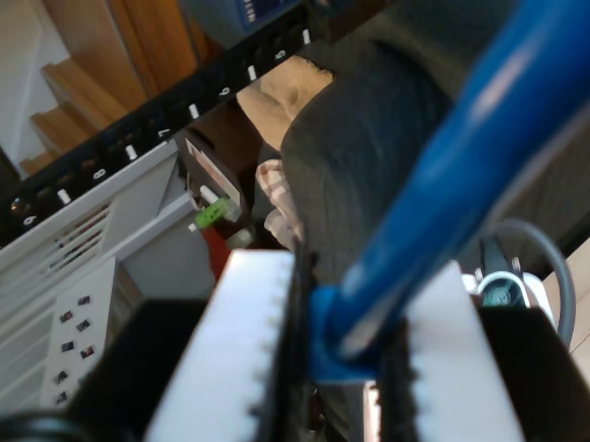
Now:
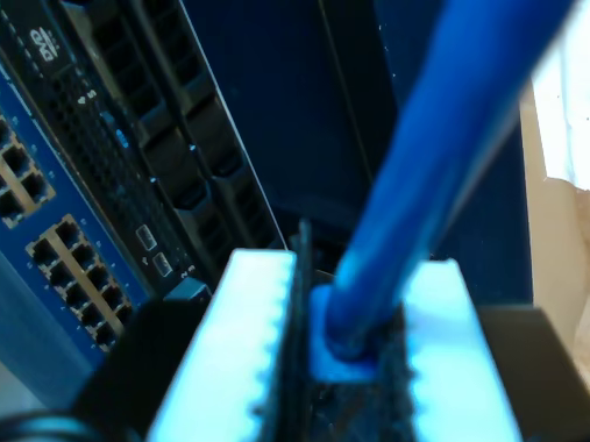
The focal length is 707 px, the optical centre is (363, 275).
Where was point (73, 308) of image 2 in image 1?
out of view
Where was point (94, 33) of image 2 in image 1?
out of view
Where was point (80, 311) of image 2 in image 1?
out of view
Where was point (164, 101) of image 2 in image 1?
out of view
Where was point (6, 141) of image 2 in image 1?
out of view
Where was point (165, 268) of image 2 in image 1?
out of view
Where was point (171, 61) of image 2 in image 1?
out of view
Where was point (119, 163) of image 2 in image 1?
out of view
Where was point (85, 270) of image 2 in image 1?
out of view
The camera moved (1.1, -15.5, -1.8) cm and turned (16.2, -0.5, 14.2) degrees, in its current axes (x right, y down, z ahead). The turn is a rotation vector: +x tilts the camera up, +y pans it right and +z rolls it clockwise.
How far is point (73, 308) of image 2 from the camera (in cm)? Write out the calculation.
Match in image 1: out of view, so can't triangulate
Depth ~ 35.0 cm
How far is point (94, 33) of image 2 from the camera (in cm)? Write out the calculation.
Match in image 1: out of view, so can't triangulate
Depth ~ 30.2 cm
